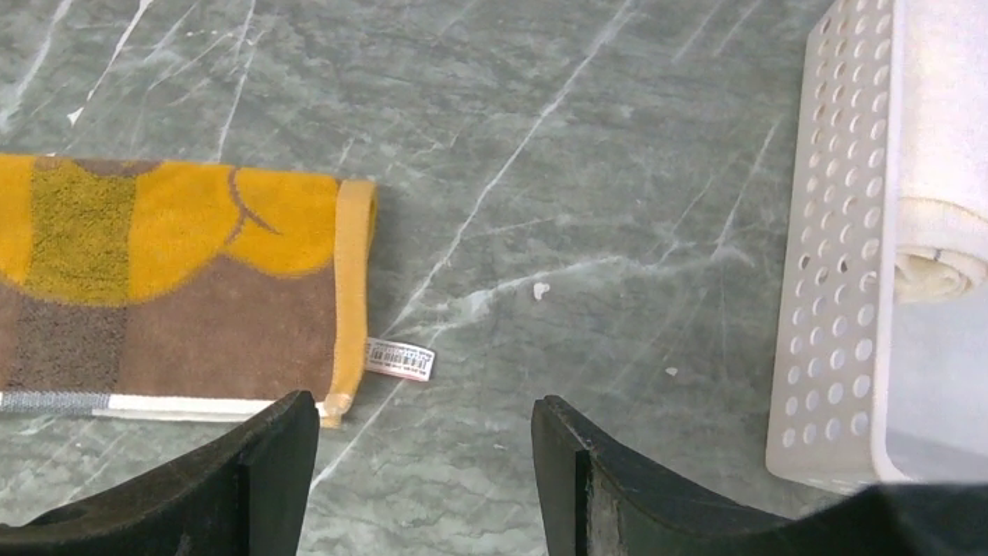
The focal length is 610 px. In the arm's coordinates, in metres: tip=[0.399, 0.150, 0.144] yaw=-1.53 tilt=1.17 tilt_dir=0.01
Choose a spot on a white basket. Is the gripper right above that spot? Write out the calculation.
White basket: at (829, 408)
Where the gripper would land: (413, 461)
Error right in the image ≈ 0.168 m
Error up in the image ≈ 0.018 m
Image right, in the arm's axes = (cos(yaw), sin(yaw)) = (cos(-1.53), sin(-1.53)) = (0.041, -0.999)
Image up, in the arm's axes = (-sin(yaw), cos(yaw)) = (0.999, 0.041)
Move = error right × image right + error up × image up = 0.168 × (0.041, -0.999) + 0.018 × (0.999, 0.041) = (0.025, -0.167) m
Goal = tip + move = (0.399, 0.150) + (0.025, -0.167) = (0.424, -0.017) m
Length of the move = √(0.025² + (-0.167)²) = 0.169 m
Lined up (within 0.02 m)? 0.169 ≥ 0.02, so no
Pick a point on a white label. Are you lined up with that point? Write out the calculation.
White label: at (397, 359)
Where the gripper would land: (413, 461)
Error right in the image ≈ -0.009 m
Error up in the image ≈ 0.048 m
Image right, in the arm's axes = (cos(yaw), sin(yaw)) = (cos(-1.53), sin(-1.53)) = (0.041, -0.999)
Image up, in the arm's axes = (-sin(yaw), cos(yaw)) = (0.999, 0.041)
Move = error right × image right + error up × image up = -0.009 × (0.041, -0.999) + 0.048 × (0.999, 0.041) = (0.048, 0.011) m
Goal = tip + move = (0.399, 0.150) + (0.048, 0.011) = (0.447, 0.161) m
Length of the move = √(0.048² + 0.011²) = 0.049 m
Lined up (within 0.02 m)? 0.049 ≥ 0.02, so no
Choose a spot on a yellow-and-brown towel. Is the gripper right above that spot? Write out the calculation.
Yellow-and-brown towel: at (92, 287)
Where the gripper would land: (413, 461)
Error right in the image ≈ -0.152 m
Error up in the image ≈ 0.077 m
Image right, in the arm's axes = (cos(yaw), sin(yaw)) = (cos(-1.53), sin(-1.53)) = (0.041, -0.999)
Image up, in the arm's axes = (-sin(yaw), cos(yaw)) = (0.999, 0.041)
Move = error right × image right + error up × image up = -0.152 × (0.041, -0.999) + 0.077 × (0.999, 0.041) = (0.071, 0.155) m
Goal = tip + move = (0.399, 0.150) + (0.071, 0.155) = (0.470, 0.305) m
Length of the move = √(0.071² + 0.155²) = 0.170 m
Lined up (within 0.02 m)? 0.170 ≥ 0.02, so no
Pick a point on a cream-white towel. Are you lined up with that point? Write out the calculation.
Cream-white towel: at (964, 76)
Where the gripper would land: (413, 461)
Error right in the image ≈ 0.252 m
Error up in the image ≈ 0.173 m
Image right, in the arm's axes = (cos(yaw), sin(yaw)) = (cos(-1.53), sin(-1.53)) = (0.041, -0.999)
Image up, in the arm's axes = (-sin(yaw), cos(yaw)) = (0.999, 0.041)
Move = error right × image right + error up × image up = 0.252 × (0.041, -0.999) + 0.173 × (0.999, 0.041) = (0.183, -0.245) m
Goal = tip + move = (0.399, 0.150) + (0.183, -0.245) = (0.582, -0.095) m
Length of the move = √(0.183² + (-0.245)²) = 0.306 m
Lined up (within 0.02 m)? 0.306 ≥ 0.02, so no
